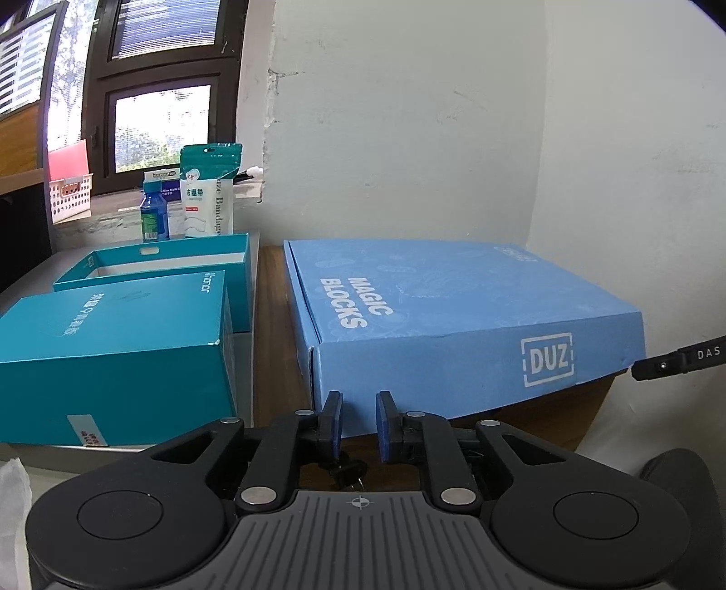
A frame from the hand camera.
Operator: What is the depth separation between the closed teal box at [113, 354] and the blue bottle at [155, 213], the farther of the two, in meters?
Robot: approx. 0.299 metres
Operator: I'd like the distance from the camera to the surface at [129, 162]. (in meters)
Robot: approx. 1.132 metres
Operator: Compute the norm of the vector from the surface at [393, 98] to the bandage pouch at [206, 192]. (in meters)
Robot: approx. 0.360 metres
